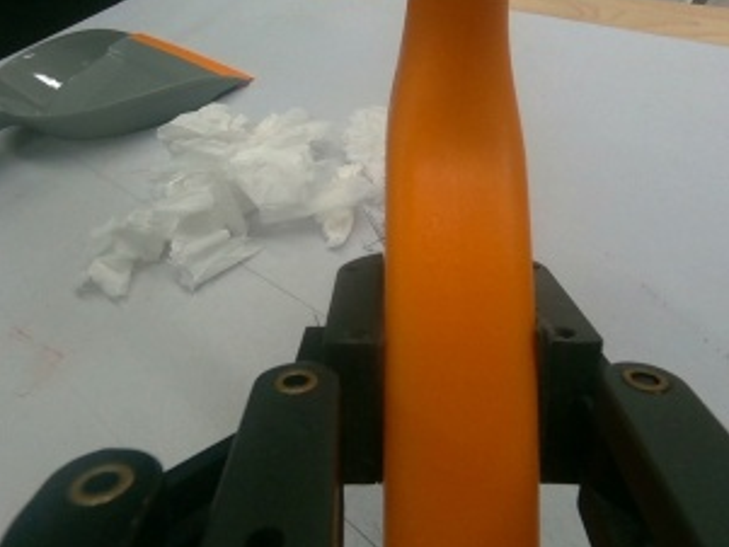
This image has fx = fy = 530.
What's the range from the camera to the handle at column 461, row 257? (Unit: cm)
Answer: Depth: 7.9 centimetres.
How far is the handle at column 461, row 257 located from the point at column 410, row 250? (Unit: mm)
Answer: About 8 millimetres.
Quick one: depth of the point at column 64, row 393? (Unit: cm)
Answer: Roughly 23.4 centimetres from the viewpoint.
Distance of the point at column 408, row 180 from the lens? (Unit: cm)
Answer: About 8.4 centimetres from the camera.
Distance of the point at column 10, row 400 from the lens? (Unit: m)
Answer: It's 0.237 metres away.
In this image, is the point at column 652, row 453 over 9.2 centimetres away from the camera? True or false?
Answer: False
